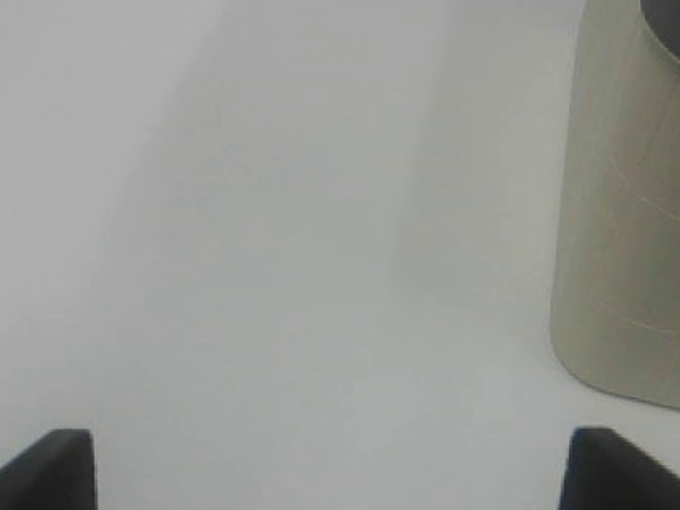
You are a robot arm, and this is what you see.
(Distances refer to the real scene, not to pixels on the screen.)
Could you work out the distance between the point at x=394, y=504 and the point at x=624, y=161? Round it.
17 centimeters
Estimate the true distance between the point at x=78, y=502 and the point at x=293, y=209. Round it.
37 centimeters
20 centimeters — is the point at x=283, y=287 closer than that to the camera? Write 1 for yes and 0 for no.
0
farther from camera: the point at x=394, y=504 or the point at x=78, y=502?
the point at x=394, y=504
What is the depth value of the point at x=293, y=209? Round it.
47 centimeters
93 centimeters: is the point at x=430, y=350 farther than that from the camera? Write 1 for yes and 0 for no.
0
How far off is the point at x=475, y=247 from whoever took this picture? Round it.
46 centimeters
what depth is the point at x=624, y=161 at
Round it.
31 centimeters
